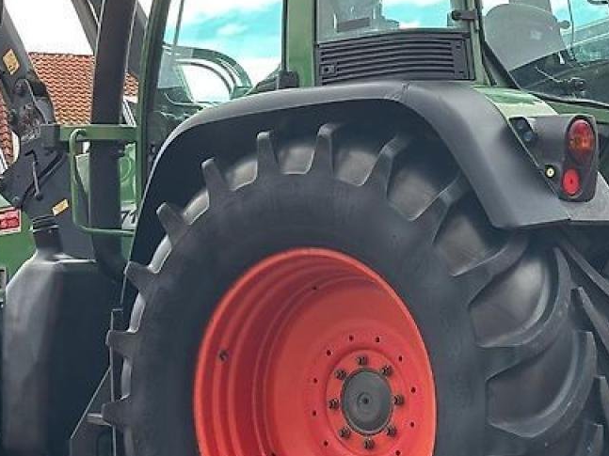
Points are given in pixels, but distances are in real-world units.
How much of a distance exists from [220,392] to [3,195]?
188 cm

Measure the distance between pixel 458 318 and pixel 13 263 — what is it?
3373 millimetres

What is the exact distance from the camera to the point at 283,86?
486cm

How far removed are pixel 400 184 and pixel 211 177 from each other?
0.66 metres

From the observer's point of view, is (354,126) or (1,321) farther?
(1,321)

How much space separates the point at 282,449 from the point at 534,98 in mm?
1334

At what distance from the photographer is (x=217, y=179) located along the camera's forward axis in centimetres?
441

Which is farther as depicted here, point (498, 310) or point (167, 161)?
point (167, 161)

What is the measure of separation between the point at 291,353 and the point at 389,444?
47 centimetres

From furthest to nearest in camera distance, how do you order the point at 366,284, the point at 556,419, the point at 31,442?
the point at 31,442 > the point at 366,284 > the point at 556,419

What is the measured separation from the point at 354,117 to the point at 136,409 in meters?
1.12

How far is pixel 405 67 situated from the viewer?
456 cm

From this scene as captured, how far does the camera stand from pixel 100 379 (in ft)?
17.9

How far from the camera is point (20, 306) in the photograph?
5.44 meters

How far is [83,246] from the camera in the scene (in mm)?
5754

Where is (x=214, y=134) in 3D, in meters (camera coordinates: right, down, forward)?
(-0.29, -0.30, 4.70)

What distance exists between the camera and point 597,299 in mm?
4012

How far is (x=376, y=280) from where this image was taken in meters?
4.15

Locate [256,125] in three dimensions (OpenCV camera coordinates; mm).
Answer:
(-148, -316, 4571)

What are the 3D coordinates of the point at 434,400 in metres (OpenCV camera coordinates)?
(0.35, 0.46, 3.99)

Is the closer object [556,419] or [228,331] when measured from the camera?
[556,419]

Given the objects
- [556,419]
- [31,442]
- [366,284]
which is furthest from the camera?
[31,442]

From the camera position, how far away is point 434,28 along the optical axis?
4.56 m
